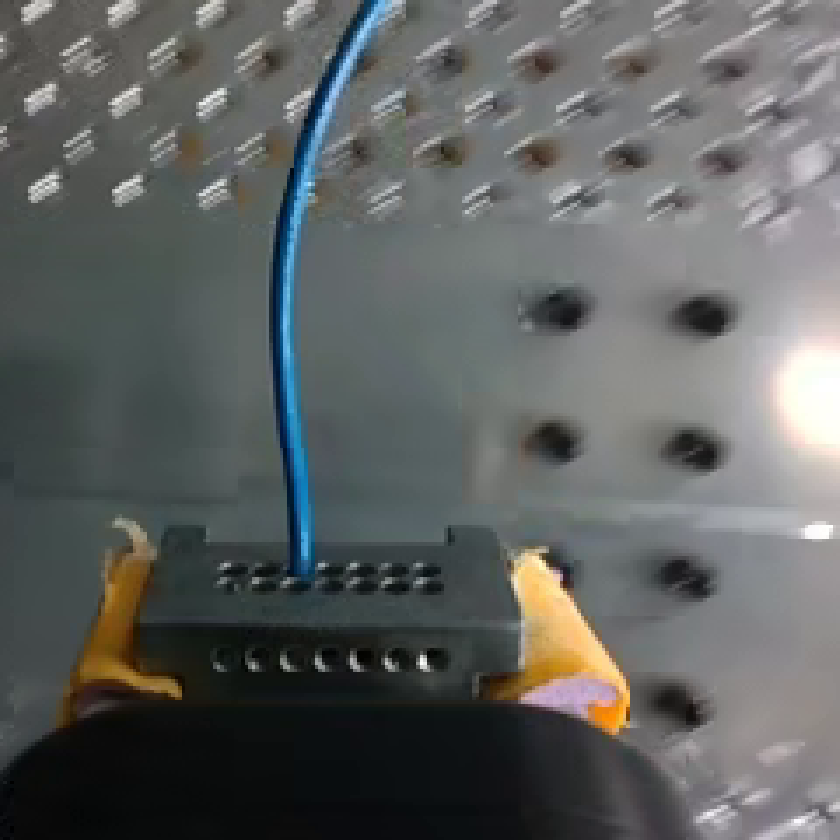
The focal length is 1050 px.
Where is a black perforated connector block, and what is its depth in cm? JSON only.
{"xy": [397, 628], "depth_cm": 10.7}
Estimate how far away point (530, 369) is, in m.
0.236
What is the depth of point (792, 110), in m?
0.224
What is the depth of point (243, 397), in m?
0.244
